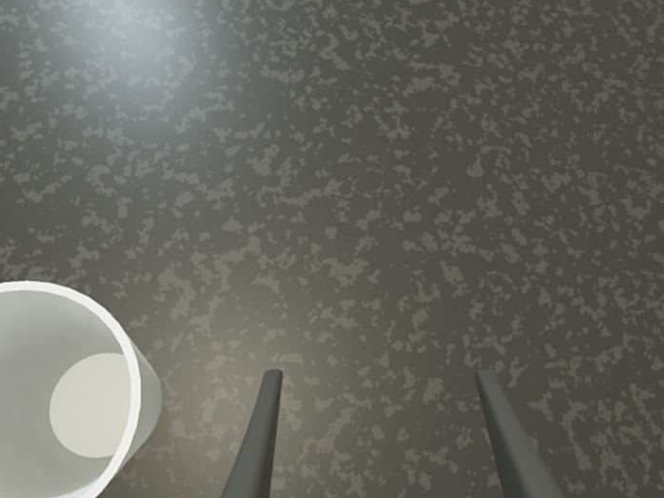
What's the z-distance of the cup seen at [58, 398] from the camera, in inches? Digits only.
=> 10.2
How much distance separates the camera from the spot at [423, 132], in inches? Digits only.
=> 13.5
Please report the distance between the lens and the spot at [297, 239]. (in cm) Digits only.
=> 30.7
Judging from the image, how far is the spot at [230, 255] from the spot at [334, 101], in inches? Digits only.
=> 5.1
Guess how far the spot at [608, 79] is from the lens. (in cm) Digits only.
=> 38.0
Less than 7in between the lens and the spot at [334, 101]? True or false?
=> False.
